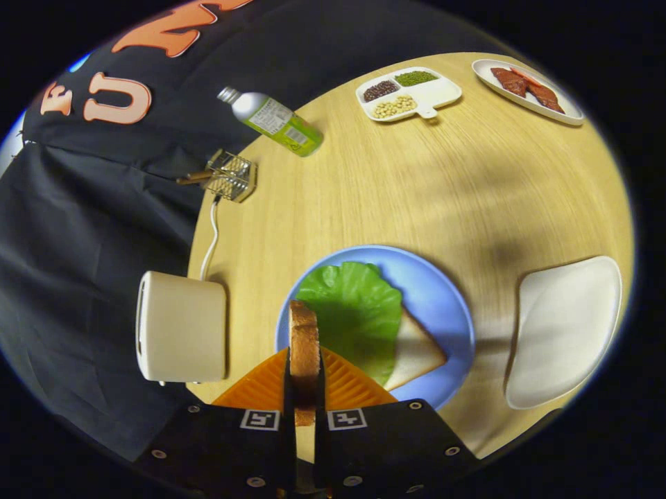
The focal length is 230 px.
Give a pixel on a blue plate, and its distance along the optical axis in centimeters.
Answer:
(444, 294), 16.4 centimeters

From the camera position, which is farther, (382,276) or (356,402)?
(382,276)

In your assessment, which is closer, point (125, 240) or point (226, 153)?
point (226, 153)

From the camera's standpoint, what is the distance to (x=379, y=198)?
251 mm

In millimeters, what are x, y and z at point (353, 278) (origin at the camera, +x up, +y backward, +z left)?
(-31, -210, -19)

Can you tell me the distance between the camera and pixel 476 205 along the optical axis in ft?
0.590

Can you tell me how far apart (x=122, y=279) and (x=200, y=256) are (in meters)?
0.436

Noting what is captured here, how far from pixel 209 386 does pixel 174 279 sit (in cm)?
30.0

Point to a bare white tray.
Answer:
(562, 329)

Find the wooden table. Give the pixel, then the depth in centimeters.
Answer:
(409,187), 23.1 centimeters

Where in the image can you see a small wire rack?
(231, 174)

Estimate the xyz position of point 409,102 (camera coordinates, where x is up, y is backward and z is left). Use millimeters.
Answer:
(241, -245, -118)

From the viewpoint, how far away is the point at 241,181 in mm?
419

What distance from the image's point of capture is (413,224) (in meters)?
0.217

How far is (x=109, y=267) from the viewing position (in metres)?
0.542

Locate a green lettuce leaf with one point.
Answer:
(357, 312)

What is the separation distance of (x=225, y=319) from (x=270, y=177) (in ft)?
1.075

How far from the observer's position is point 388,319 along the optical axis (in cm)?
17.7

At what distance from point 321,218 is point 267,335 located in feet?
0.679

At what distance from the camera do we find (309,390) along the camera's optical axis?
96 millimetres

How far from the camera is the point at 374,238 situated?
0.790 feet

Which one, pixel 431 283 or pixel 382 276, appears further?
pixel 382 276

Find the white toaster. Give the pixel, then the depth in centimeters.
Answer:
(180, 336), 28.1 centimeters
